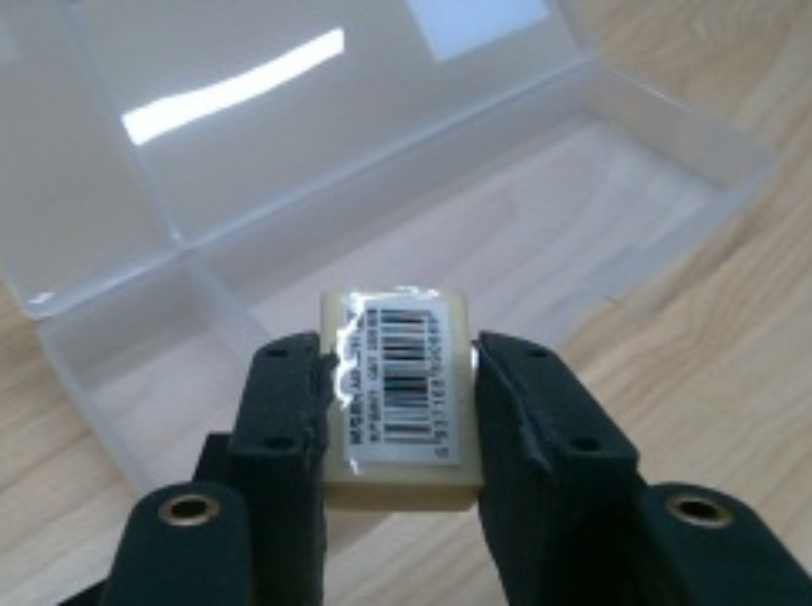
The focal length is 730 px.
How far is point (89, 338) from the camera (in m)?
0.181
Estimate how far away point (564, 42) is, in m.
0.258
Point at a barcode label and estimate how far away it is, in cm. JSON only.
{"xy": [399, 385], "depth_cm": 10.4}
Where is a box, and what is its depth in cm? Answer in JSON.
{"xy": [244, 129], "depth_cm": 19.8}
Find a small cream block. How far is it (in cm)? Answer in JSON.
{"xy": [402, 452], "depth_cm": 9.6}
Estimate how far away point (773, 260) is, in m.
0.225
